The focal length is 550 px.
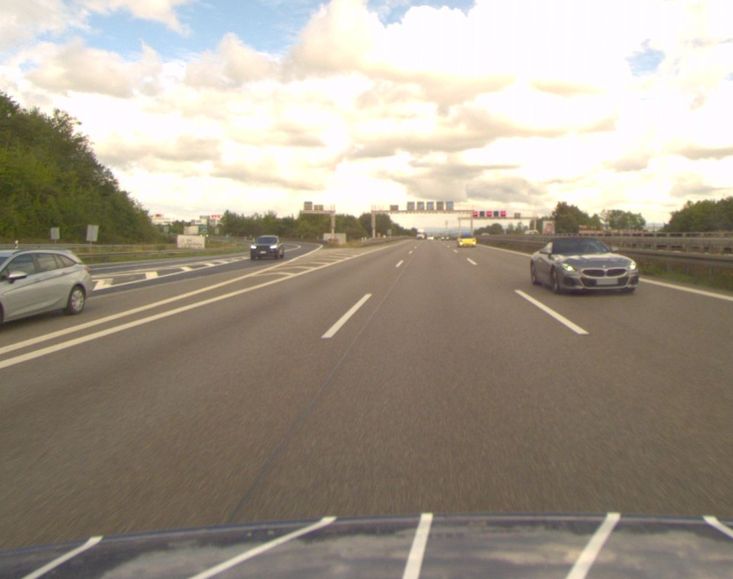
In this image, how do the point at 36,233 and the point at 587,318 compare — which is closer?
the point at 587,318

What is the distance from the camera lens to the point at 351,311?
471 inches

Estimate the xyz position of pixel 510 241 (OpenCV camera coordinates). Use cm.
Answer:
(1378, -450, 5002)

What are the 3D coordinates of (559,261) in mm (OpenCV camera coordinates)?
(5388, -776, 14562)

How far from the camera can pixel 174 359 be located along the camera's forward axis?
814 centimetres

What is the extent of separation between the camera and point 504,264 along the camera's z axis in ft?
82.7

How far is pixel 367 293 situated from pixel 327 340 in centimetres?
657

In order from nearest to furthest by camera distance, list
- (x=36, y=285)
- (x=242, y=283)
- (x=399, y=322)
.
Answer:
(x=399, y=322) → (x=36, y=285) → (x=242, y=283)

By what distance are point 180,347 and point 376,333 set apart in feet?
10.0

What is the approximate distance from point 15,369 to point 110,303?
815 cm

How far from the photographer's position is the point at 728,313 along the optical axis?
31.2ft

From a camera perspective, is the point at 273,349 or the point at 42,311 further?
the point at 42,311

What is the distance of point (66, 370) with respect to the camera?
7.89 meters

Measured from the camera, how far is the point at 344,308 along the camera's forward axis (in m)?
12.5

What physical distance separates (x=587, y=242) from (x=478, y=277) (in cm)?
989

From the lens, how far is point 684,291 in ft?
42.2

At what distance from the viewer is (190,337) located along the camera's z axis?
9.86 meters

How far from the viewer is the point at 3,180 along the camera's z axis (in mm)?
65971

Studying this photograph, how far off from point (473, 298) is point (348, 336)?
5.20 meters

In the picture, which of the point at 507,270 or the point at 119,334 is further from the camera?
the point at 507,270

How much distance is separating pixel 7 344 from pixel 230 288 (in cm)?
877

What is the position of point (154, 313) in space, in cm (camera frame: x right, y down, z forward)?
(-461, 48, 1315)

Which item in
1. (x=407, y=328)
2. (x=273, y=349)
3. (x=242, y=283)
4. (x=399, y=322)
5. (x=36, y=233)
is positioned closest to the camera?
(x=273, y=349)
